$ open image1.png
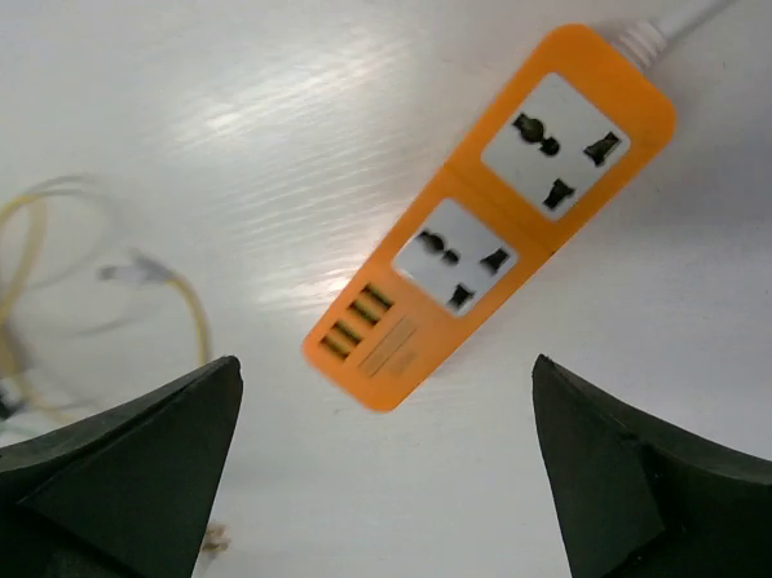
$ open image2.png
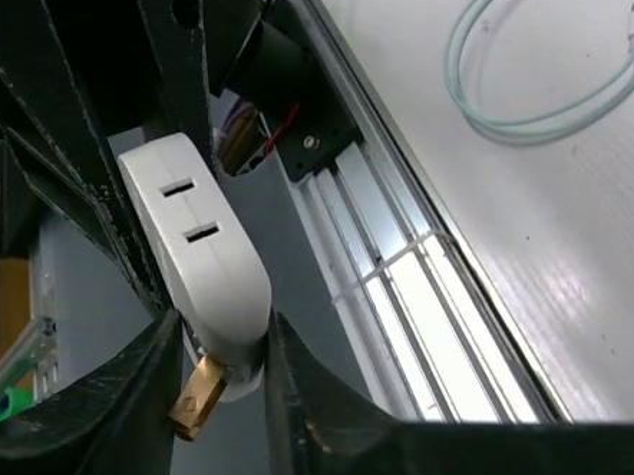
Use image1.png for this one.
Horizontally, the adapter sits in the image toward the right.
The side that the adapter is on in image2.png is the left.
